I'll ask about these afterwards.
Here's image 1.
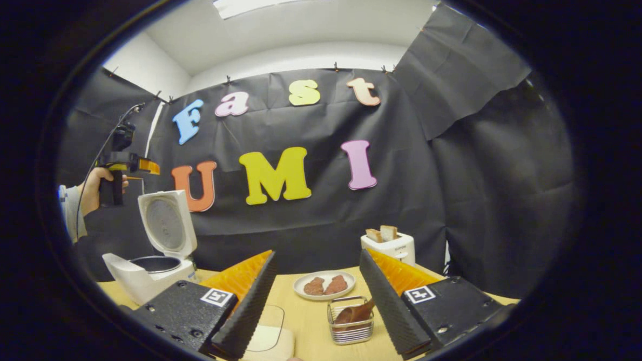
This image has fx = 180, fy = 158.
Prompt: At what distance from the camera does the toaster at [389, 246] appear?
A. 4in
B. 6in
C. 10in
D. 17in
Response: D

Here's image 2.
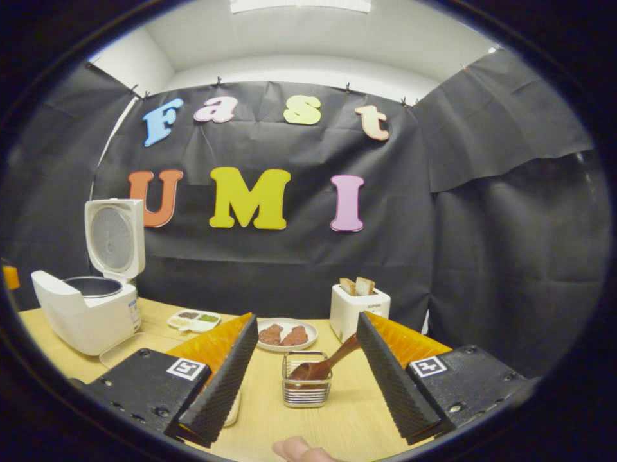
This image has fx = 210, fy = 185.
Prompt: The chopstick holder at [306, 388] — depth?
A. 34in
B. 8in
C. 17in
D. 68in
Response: B

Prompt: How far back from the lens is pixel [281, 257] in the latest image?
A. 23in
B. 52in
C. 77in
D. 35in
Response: D

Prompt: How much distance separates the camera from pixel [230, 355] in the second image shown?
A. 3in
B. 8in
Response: A

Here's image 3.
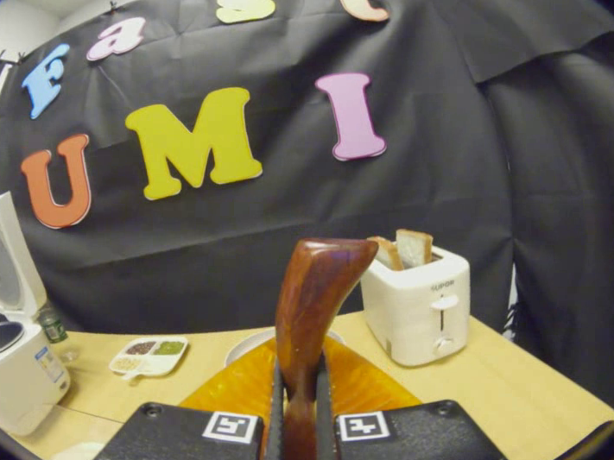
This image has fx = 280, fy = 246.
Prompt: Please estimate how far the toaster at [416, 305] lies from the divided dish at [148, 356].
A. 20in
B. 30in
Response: A

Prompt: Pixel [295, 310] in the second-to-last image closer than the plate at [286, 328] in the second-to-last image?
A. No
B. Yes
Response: A

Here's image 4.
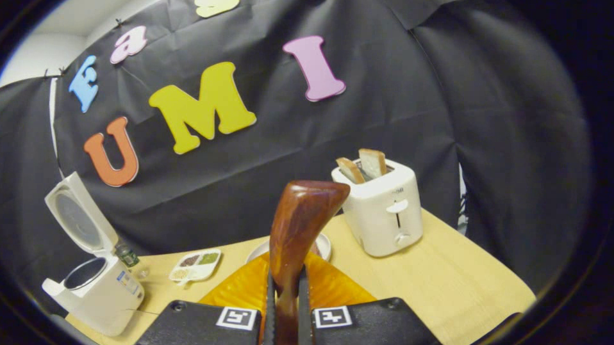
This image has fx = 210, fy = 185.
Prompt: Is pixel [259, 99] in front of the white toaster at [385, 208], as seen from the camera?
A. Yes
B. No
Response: B

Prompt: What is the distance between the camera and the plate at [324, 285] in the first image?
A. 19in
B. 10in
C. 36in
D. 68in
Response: A

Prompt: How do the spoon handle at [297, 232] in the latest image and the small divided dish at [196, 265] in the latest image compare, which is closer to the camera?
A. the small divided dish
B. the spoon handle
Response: B

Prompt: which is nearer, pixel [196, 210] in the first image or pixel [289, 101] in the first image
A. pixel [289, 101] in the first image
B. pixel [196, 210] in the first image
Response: B

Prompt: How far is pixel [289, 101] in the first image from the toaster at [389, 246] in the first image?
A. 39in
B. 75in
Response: A

